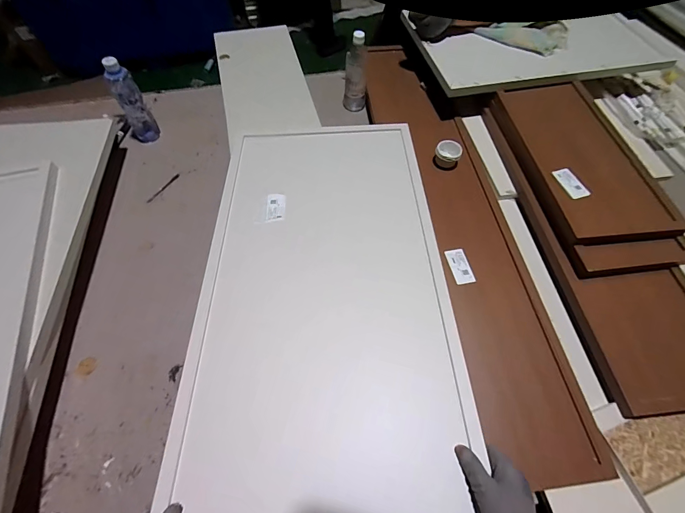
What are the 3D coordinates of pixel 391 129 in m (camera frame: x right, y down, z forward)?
(0.120, -0.309, 0.792)

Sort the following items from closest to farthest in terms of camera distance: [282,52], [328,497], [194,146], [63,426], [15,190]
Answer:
[328,497]
[63,426]
[15,190]
[194,146]
[282,52]

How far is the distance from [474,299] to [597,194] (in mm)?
331

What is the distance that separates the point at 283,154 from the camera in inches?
30.59

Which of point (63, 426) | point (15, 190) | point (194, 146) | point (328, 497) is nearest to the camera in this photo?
point (328, 497)

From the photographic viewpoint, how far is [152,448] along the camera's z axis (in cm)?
53.1

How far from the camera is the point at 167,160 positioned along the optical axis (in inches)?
33.06

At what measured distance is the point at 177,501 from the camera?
413 millimetres

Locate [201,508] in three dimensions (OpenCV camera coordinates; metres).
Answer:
(-0.183, 0.328, 0.423)

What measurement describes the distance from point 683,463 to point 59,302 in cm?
104.4

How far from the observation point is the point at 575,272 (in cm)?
61.5

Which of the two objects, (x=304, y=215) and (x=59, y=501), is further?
(x=304, y=215)

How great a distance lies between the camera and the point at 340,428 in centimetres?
52.7

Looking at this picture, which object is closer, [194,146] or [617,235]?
[617,235]

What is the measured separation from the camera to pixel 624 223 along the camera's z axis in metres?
0.604

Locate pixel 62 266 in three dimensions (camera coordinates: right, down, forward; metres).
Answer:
(-0.504, 0.019, 0.585)

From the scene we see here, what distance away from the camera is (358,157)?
0.806m

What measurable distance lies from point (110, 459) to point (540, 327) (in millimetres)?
755

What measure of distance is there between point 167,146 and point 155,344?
530mm

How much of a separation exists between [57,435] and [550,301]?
92.1cm

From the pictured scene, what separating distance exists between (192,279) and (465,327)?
56.6 cm

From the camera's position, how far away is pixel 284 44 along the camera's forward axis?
3.272 feet

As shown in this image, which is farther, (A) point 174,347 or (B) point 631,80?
(B) point 631,80
